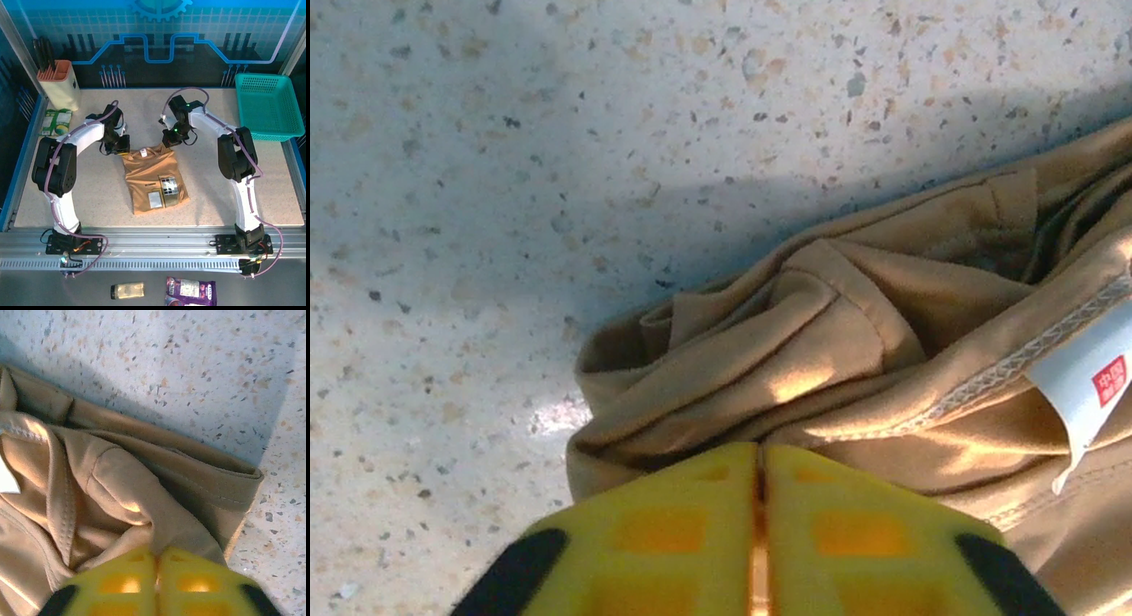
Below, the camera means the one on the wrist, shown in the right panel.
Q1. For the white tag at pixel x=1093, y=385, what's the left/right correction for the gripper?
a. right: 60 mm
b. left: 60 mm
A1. a

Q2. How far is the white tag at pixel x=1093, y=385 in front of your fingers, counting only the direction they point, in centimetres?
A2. 1.4 cm

